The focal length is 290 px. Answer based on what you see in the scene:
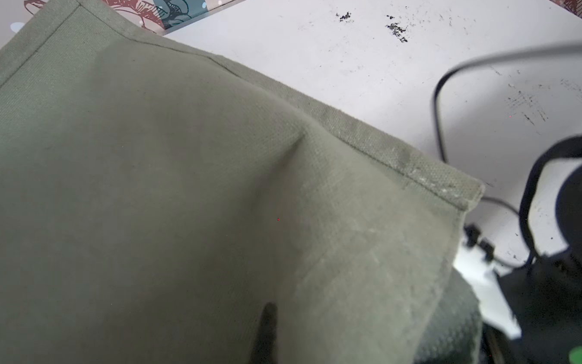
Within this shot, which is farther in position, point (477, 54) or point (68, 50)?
point (477, 54)

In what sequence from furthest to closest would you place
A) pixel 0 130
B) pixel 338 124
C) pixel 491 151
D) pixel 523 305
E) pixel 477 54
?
pixel 477 54 > pixel 491 151 > pixel 523 305 > pixel 0 130 > pixel 338 124

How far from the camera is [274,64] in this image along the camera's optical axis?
44.4cm

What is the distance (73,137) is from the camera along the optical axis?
0.155 m

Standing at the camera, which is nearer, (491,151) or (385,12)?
(491,151)

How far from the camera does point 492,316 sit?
199mm

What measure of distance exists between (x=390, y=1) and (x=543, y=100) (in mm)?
288

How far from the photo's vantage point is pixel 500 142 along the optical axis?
0.398 meters

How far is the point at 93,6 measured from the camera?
0.578ft

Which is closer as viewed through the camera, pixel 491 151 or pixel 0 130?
pixel 0 130

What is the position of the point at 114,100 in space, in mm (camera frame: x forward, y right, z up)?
(161, -102, 44)

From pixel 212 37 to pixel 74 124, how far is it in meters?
0.366

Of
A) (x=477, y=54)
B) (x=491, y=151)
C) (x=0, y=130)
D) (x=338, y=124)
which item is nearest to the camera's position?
(x=338, y=124)

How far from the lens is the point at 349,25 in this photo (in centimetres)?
48.6

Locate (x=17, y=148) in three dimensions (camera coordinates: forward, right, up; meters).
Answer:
(0.152, -0.149, 0.017)

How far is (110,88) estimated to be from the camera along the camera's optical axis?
0.164 m

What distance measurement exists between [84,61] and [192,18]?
416mm

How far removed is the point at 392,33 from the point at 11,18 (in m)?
0.574

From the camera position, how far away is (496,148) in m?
0.393

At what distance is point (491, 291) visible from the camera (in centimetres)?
20.8

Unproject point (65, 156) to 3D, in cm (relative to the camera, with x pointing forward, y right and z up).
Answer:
(15.2, -12.1, 1.3)

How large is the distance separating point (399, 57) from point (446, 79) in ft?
0.258

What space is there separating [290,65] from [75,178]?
1.180 ft
